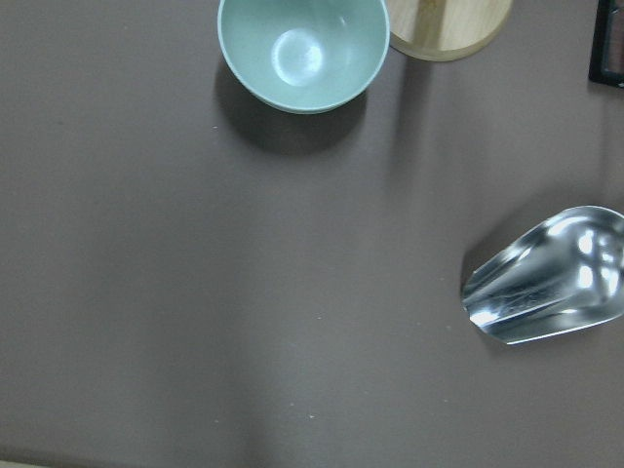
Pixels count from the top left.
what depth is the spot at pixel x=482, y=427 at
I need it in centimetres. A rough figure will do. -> Maybe 39 centimeters.
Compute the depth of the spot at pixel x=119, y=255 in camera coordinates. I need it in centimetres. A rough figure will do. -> The depth is 38 centimeters.
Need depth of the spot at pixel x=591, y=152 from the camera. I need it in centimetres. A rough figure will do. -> The depth is 42 centimeters.
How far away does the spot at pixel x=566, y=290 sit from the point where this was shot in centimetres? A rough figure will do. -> Around 39 centimeters.
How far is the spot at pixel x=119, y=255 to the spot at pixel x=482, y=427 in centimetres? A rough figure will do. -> Estimated: 35 centimeters.
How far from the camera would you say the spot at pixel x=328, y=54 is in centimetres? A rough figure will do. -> Its depth is about 40 centimeters.
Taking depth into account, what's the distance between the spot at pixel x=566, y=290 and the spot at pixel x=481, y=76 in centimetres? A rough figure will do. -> approx 21 centimeters
